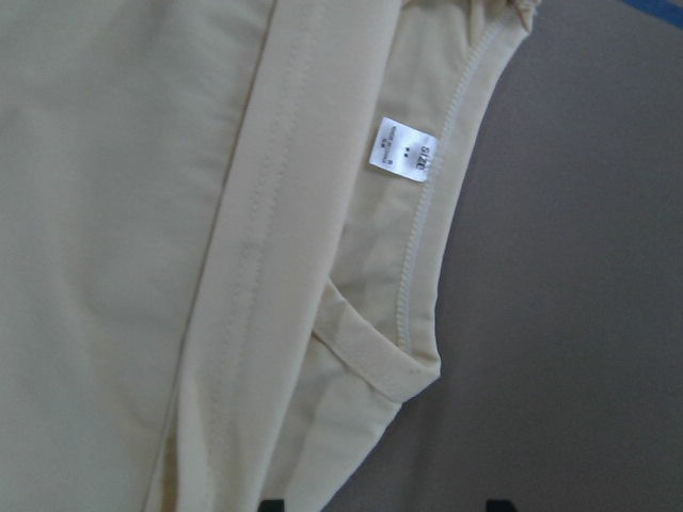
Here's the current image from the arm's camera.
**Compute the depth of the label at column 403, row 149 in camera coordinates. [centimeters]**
Estimated at 20.8 centimetres.

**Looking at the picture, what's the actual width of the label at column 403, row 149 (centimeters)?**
I'd estimate 2.5 centimetres.

